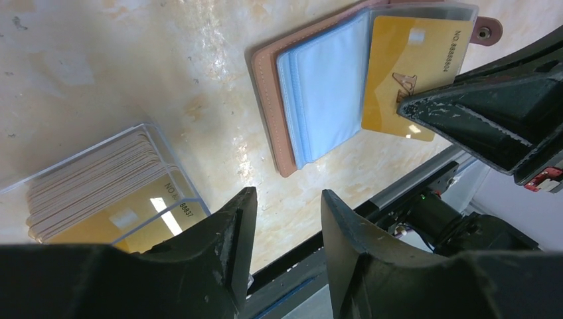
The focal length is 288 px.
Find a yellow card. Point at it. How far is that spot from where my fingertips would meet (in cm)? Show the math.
Where the fingertips would meet: pixel (285, 197), depth ≈ 14.9 cm
Yellow card: pixel (405, 60), depth ≈ 18.3 cm
Forward = object depth − fingertip depth = 18.3 − 14.9 = 3.4 cm
Right of the fingertips ≈ 7.7 cm
Down from the fingertips ≈ -8.3 cm
Distance = √(forward² + right² + down²) = √(3.4² + 7.7² + (-8.3)²) = 11.8 cm
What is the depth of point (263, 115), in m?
0.185
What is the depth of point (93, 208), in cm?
11.1
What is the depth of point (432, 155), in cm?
40.0
